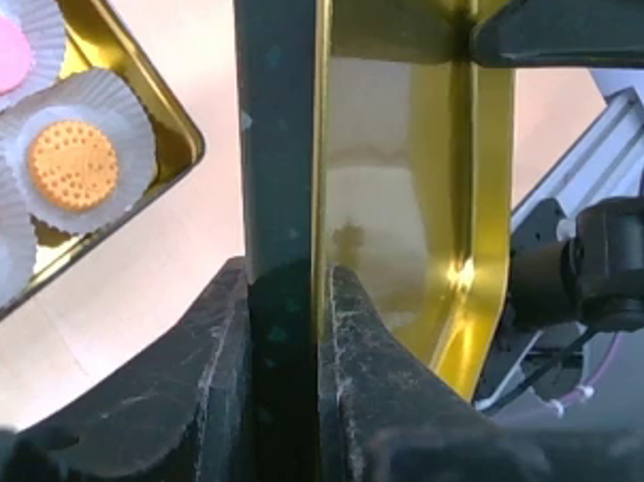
<question>To centre the round tan cookie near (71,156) in view, should the wrist camera pan right or left?</question>
<answer>left</answer>
<question>After exchanging the two side halves of this picture, would the right half contain the paper cup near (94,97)?</question>
<answer>yes</answer>
<question>To set a cup down as far from the round tan cookie as possible, which side of the image should it go on, left or right?</question>
<answer>right</answer>
<question>If you guide a person facing the camera toward the paper cup by clock directions, with 12 straight ahead, is it closer to 9 o'clock or 3 o'clock?</question>
<answer>3 o'clock</answer>
